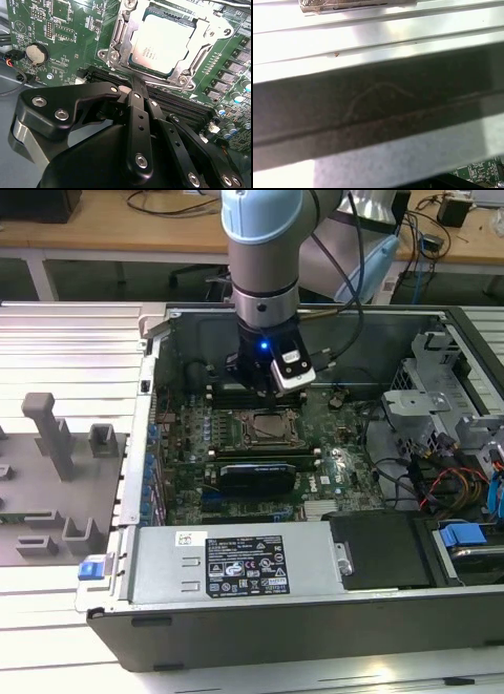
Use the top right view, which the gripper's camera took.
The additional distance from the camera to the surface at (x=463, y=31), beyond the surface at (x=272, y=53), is 1.4 inches.
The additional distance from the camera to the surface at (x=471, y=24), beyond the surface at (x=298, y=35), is 1.2 inches.
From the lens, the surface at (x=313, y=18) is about 8.0 inches away.
